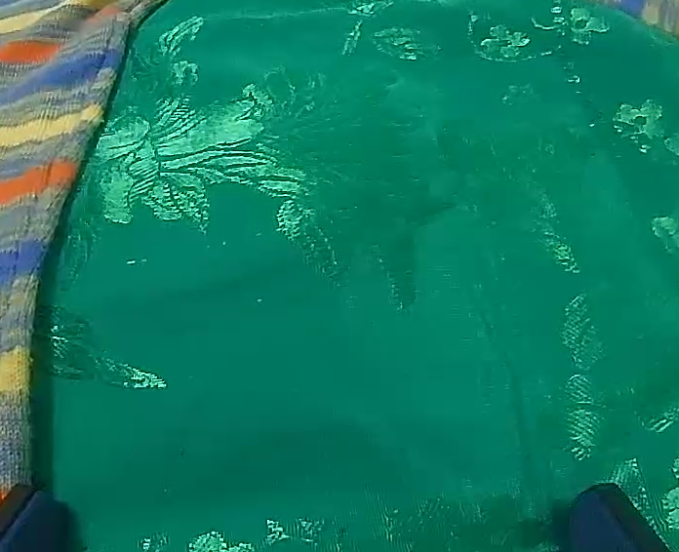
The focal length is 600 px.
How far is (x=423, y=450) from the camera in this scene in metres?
0.11

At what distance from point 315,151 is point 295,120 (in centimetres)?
1.4

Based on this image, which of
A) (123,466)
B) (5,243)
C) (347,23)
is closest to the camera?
(123,466)

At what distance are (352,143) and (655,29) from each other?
0.406 ft

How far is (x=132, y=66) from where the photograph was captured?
181 millimetres

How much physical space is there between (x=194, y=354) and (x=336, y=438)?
0.112ft

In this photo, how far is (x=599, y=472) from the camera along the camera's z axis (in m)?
0.11

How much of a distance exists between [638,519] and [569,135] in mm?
105

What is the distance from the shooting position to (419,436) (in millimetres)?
112

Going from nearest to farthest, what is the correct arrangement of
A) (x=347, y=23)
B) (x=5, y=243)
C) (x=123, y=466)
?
(x=123, y=466) < (x=5, y=243) < (x=347, y=23)

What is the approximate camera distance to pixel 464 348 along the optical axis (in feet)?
0.40

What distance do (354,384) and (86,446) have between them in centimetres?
5.6

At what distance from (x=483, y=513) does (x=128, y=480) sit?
6.9 cm

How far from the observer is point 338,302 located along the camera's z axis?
0.13 meters

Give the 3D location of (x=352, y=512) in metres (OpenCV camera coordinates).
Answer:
(0.003, 0.043, 0.105)

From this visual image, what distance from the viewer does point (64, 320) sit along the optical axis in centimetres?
12.8

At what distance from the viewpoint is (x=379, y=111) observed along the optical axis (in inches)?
6.09

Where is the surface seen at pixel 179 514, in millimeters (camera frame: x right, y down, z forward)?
(-30, 44, 105)

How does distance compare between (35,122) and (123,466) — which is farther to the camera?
(35,122)

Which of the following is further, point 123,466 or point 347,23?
point 347,23

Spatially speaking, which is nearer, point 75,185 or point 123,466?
point 123,466

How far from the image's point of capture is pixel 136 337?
4.89 inches

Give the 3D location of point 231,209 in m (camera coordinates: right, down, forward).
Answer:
(-0.026, -0.016, 0.143)
